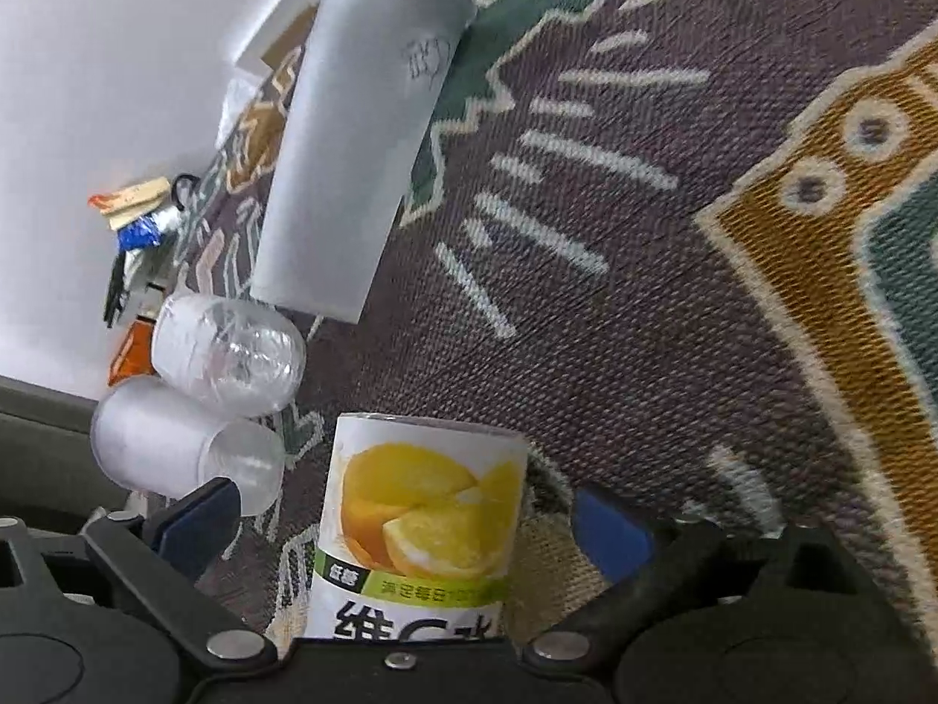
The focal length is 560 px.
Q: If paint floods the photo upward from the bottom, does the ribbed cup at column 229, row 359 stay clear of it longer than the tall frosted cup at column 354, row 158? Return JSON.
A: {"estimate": "no"}
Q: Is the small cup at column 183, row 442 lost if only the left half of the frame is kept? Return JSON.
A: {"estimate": "no"}
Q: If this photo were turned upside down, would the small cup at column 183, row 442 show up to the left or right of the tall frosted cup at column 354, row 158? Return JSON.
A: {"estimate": "right"}
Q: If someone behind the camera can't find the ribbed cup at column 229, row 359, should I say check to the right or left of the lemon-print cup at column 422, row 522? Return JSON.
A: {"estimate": "left"}
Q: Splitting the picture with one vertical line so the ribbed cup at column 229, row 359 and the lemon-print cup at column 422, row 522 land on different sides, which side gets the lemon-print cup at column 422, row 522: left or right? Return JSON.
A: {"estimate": "right"}
